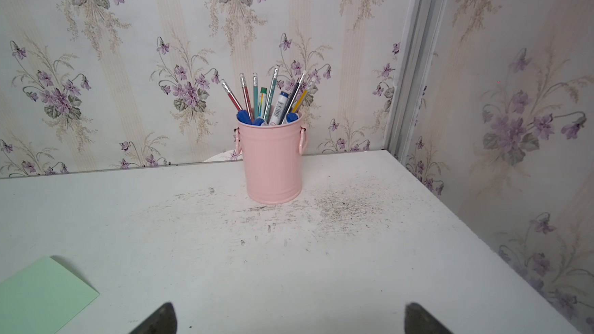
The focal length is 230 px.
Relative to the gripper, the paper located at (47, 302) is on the left.
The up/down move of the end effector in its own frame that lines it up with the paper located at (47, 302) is 11.4 cm down.
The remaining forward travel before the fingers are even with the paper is 9.1 cm.
